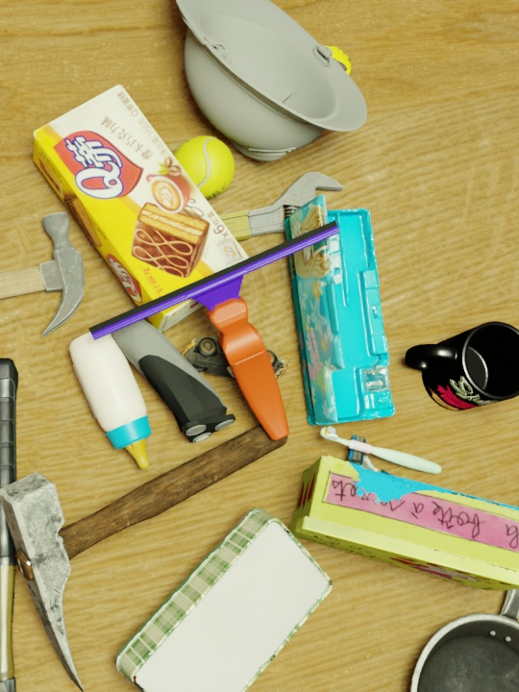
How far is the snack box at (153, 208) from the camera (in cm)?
89.3
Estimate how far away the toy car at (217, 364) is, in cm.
91.7
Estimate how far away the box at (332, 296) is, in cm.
90.3
